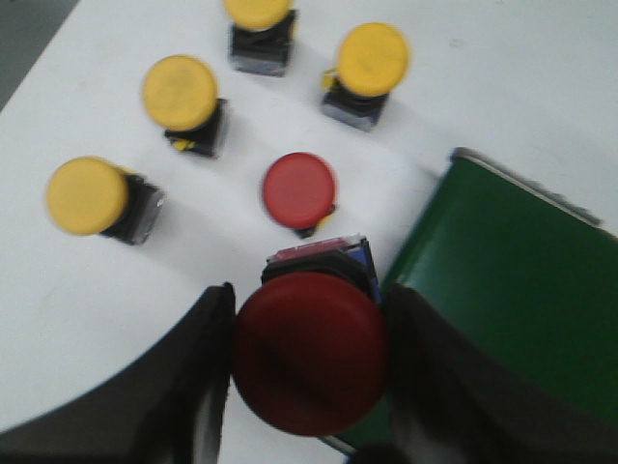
The estimated width of the red button at (299, 188) is 3.6 cm.
To fit around the yellow button at (179, 91), the fingers should spread 3.7 cm.
The red button at (299, 188) appears at a camera distance of 23.5 cm.
